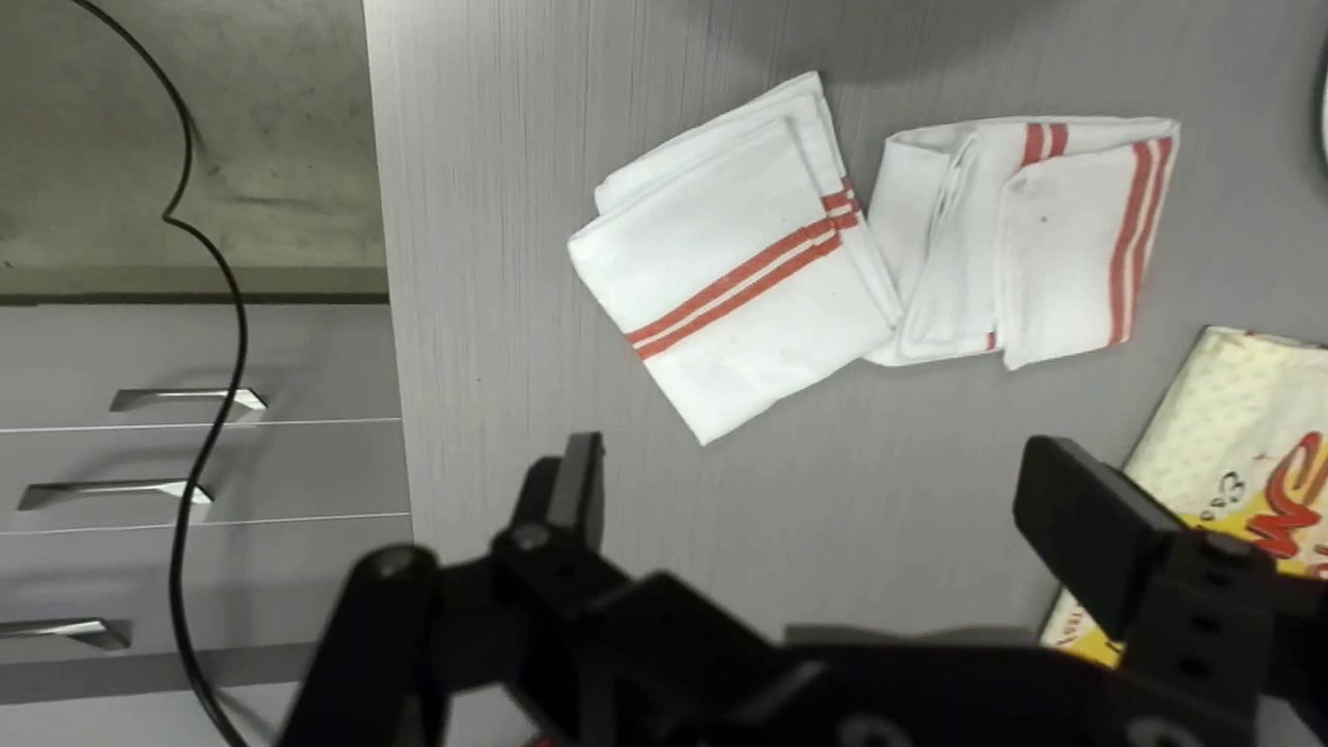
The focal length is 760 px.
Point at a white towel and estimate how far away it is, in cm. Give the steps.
Location: (717, 271)
Edge pixels: (672, 177), (789, 394)
Span in pixels = √((789 - 672)² + (394 - 177)²) = 247 px
Real span ≈ 15.8 cm
Depth = focal length × real span / span in pixels = 760 × 15.8 / 247 = 48.6 cm
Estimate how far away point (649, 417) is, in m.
0.510
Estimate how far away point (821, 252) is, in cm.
46.4
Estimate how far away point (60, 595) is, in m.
0.728
